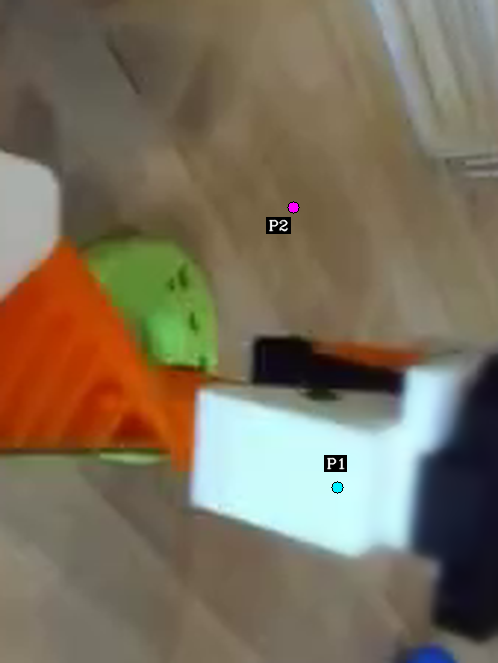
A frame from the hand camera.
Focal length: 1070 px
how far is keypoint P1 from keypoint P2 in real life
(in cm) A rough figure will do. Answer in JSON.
{"value_cm": 28}
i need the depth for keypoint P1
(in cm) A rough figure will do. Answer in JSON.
{"value_cm": 28}
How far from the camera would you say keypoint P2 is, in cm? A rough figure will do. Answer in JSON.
{"value_cm": 54}
